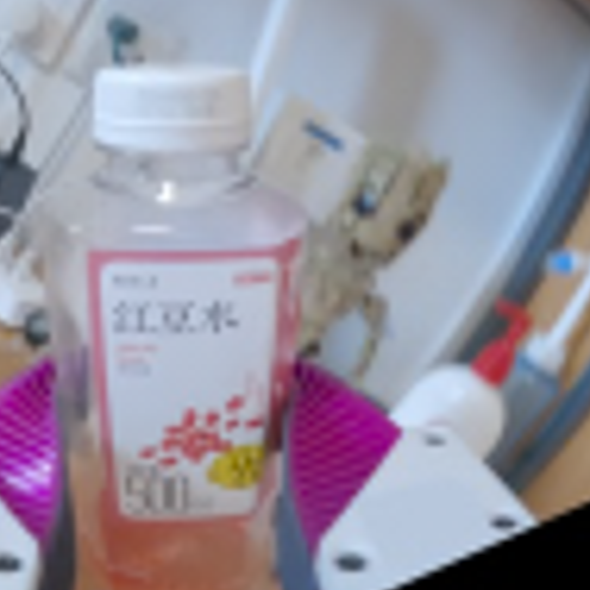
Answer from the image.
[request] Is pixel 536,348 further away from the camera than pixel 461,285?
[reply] no
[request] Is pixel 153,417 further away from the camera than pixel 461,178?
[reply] no
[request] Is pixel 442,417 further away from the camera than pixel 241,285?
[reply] yes
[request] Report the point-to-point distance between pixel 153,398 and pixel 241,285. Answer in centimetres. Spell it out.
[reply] three centimetres
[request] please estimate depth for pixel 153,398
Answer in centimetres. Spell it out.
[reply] eleven centimetres
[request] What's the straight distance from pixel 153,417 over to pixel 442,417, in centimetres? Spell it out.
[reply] twenty-eight centimetres
